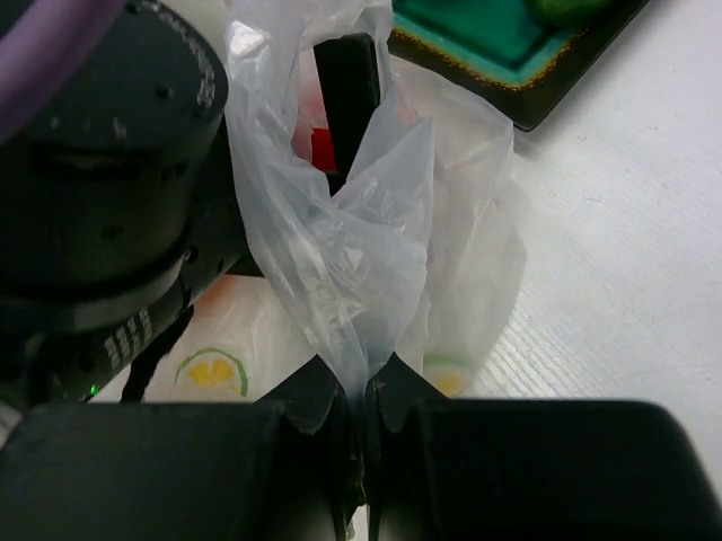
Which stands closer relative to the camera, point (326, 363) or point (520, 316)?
point (326, 363)

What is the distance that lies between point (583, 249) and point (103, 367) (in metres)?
0.24

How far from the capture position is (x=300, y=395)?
83mm

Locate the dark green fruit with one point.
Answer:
[564,9]

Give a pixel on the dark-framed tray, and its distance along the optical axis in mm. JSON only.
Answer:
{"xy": [539, 99], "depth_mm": 264}

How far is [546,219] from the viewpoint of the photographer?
10.45 inches

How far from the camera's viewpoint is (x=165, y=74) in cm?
7.0

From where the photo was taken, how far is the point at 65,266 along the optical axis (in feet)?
0.28

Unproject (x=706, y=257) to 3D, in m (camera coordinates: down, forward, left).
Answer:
(-0.006, 0.234, -0.186)

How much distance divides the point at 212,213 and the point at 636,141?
0.821ft

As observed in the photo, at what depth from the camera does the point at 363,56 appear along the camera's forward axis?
163 millimetres

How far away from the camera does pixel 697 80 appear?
0.855ft

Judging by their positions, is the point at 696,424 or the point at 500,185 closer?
the point at 696,424

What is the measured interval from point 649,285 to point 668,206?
48 mm

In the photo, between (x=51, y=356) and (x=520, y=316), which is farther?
(x=520, y=316)

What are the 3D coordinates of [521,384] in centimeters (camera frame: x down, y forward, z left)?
(6.4, 24.3, -9.1)

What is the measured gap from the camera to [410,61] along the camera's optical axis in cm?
31.1

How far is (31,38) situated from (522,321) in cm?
24.7

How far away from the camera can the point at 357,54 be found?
0.536 ft
